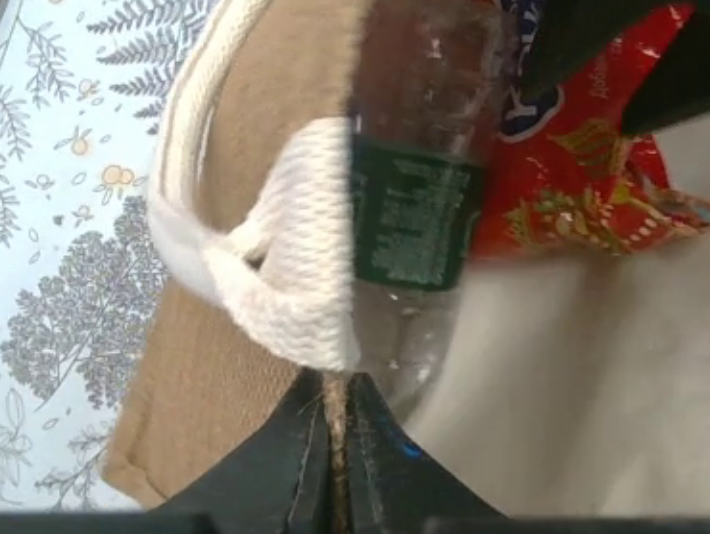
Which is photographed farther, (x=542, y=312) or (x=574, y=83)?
(x=542, y=312)

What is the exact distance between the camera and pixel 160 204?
14.7cm

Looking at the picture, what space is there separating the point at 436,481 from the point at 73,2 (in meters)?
0.407

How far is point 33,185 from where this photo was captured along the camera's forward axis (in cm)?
40.3

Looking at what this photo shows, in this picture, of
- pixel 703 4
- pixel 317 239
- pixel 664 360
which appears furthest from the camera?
pixel 664 360

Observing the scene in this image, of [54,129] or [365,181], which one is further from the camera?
[54,129]

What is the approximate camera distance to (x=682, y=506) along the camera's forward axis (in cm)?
32.6

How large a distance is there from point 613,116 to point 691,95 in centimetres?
7.6

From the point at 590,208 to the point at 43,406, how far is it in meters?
0.286

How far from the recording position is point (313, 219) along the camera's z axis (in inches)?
4.72

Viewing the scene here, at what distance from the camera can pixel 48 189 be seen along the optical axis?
0.402 meters

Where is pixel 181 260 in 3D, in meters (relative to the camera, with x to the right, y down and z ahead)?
(-0.033, -0.001, 0.141)

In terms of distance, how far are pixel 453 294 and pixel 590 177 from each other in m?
0.089

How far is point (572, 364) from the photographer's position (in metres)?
0.367

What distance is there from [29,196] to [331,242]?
0.333 meters

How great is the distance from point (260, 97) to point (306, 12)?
0.018 m

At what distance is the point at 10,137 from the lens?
40.6cm

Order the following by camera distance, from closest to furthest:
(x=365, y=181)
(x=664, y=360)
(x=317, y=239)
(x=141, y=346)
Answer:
1. (x=317, y=239)
2. (x=365, y=181)
3. (x=664, y=360)
4. (x=141, y=346)

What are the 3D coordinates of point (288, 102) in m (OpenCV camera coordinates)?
(-0.012, -0.029, 0.134)

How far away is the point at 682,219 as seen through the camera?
31.8 centimetres

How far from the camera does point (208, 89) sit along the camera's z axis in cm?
15.4

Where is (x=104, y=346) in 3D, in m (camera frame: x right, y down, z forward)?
(-0.131, 0.042, 0.391)

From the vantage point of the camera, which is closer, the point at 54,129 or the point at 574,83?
the point at 574,83
